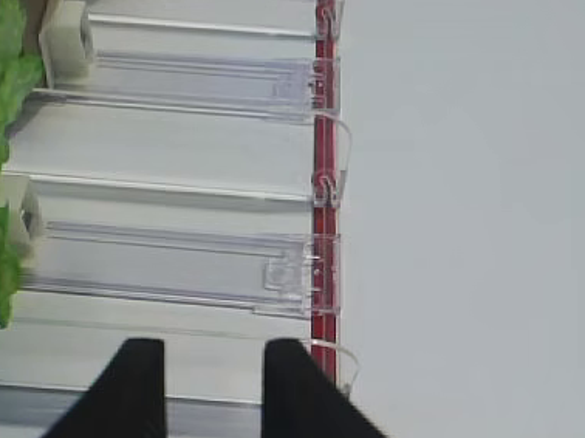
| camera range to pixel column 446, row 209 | 0.368 m |
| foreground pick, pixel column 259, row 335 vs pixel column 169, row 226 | pixel column 259, row 335 |
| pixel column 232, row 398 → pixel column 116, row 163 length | 0.132 m |
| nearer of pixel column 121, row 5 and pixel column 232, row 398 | pixel column 232, row 398 |
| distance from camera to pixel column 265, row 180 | 0.364 m |
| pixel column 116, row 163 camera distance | 0.362 m |
